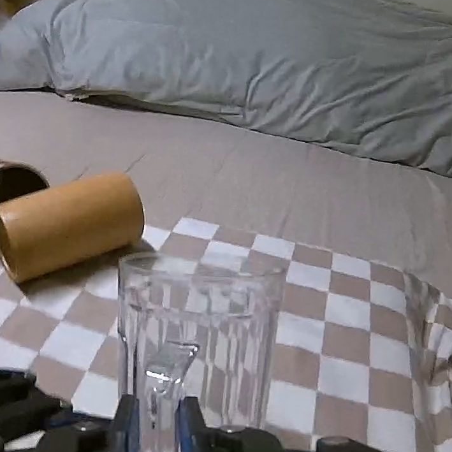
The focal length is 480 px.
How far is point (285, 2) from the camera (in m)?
0.923
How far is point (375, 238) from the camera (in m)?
0.625
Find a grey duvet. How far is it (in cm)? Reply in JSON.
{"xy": [281, 50], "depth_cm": 87.1}
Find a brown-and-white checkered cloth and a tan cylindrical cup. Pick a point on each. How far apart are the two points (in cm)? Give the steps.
Brown-and-white checkered cloth: pixel (366, 338), depth ≈ 35.2 cm
Tan cylindrical cup: pixel (44, 231), depth ≈ 35.9 cm
Gap across the image ≈ 26.7 cm
Depth gap = 35.9 - 35.2 = 0.7 cm
Distance = sqrt(gap across the image^2 + depth gap^2) = sqrt(26.7^2 + 0.7^2) = 26.7 cm
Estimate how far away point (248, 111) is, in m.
0.910
